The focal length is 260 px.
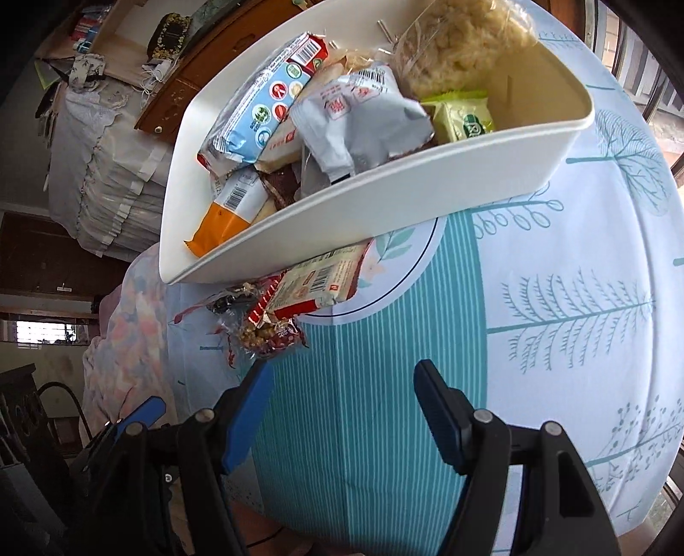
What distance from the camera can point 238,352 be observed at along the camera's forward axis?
0.804 feet

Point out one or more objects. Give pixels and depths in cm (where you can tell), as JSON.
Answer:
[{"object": "clear nut packet", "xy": [265, 334]}, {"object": "teal striped band", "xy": [364, 427]}, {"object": "white bin", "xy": [384, 200], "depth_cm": 11.8}, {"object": "dark red packet", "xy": [226, 299], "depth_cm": 20.4}]

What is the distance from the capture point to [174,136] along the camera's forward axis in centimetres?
76.6

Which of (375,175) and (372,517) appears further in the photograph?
(372,517)

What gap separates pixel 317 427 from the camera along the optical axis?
0.20 meters

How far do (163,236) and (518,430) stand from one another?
26.8 cm

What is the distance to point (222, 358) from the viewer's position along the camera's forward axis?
0.853 feet

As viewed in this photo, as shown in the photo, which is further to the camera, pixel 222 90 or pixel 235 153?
pixel 222 90

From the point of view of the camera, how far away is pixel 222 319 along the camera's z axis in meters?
0.21

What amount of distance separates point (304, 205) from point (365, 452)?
177 mm

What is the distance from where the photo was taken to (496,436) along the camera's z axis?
0.198 feet

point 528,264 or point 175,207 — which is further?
point 175,207

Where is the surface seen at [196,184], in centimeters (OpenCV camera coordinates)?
(-15.2, -11.3, 22.3)

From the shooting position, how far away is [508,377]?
0.436ft

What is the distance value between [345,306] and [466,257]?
0.09 meters

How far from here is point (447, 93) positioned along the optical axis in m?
0.11

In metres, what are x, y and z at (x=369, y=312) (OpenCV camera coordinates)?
(0.019, 0.012, 0.182)
